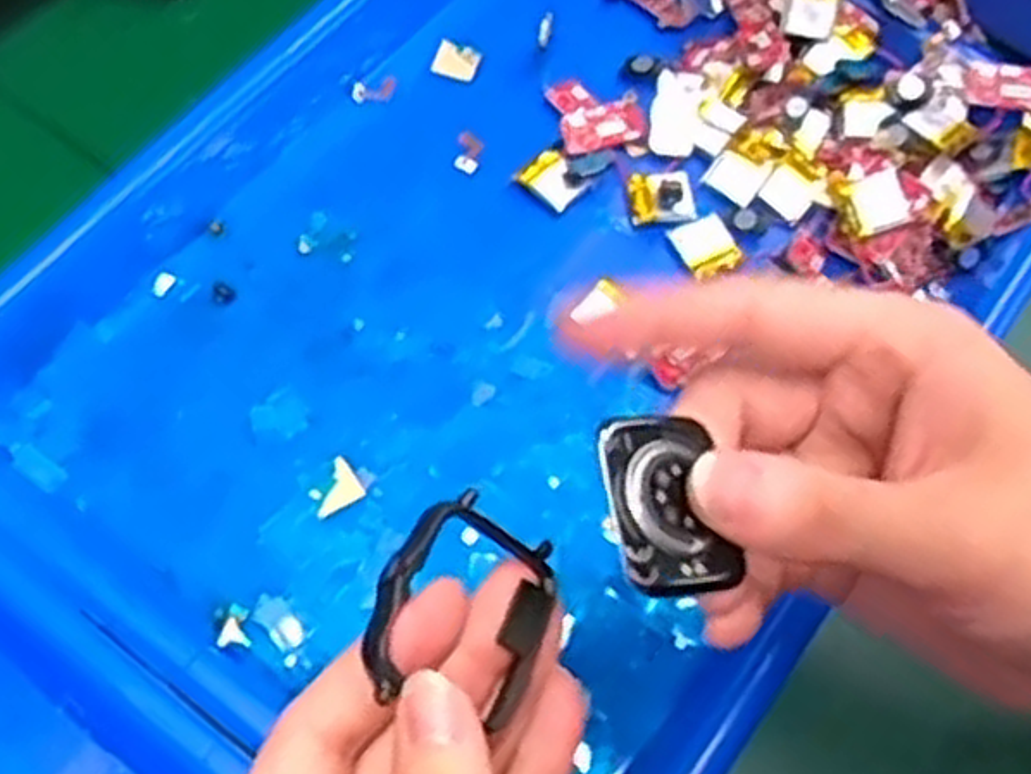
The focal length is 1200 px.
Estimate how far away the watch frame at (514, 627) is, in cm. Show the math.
Opposite edges: (463, 493), (394, 699)
True size ≈ 4.7 cm
Size in pixels = √((463 - 394)² + (699 - 493)²) = 217 px
Distance from the camera = focal length × true size / size in pixels = 1200 × 4.7 / 217 = 26.0 cm
